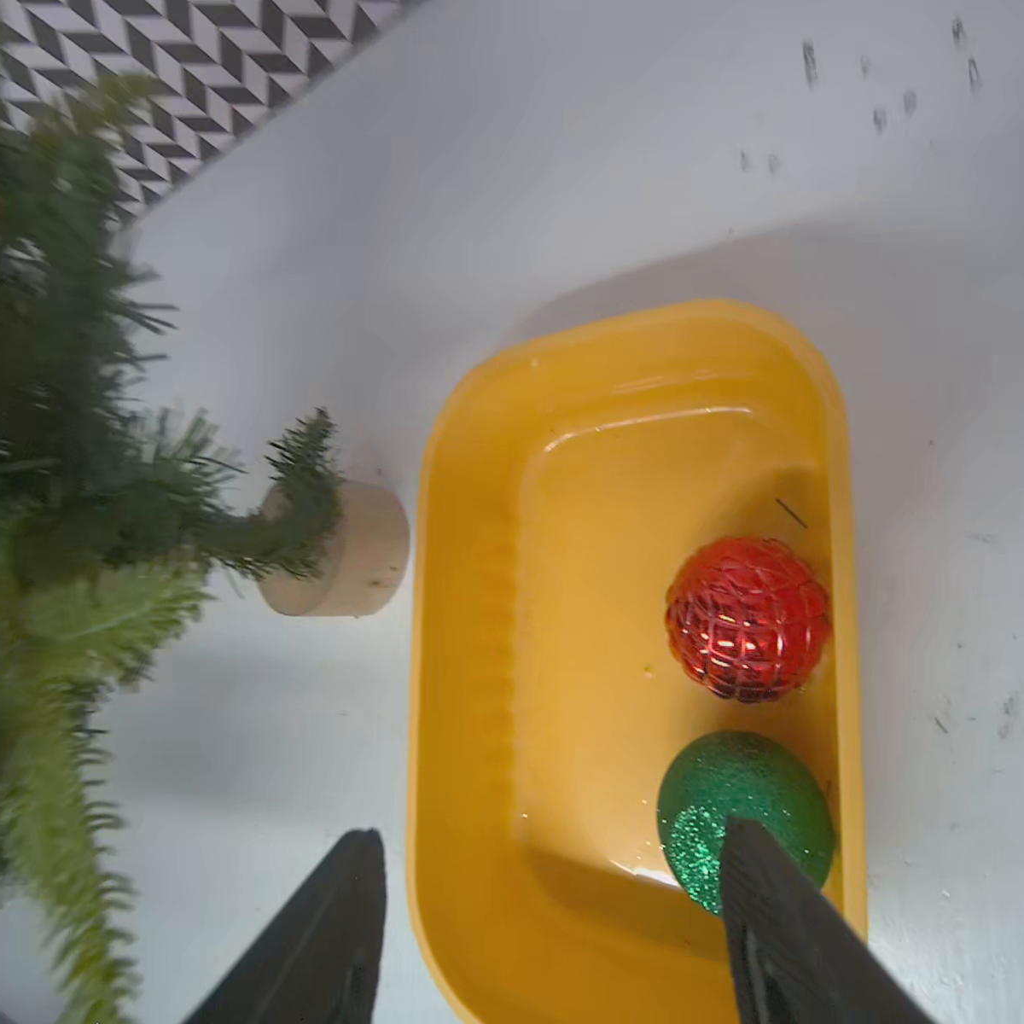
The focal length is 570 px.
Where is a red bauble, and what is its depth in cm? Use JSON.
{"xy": [748, 606], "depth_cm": 18.8}
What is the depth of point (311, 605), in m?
0.307
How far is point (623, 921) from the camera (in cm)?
23.0
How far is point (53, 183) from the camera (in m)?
0.149
